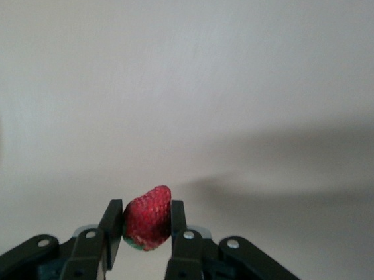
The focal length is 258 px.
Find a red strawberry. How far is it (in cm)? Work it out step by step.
Location: (148, 217)
Opposite edges: (147, 192), (147, 250)
Size in pixels = 250 - 192 = 58 px
Actual size ≈ 3.3 cm
Distance = focal length * actual size / size in pixels = 258 * 3.3 / 58 = 14.7 cm
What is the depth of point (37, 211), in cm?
29.9
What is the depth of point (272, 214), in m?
0.211
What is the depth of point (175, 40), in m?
0.224
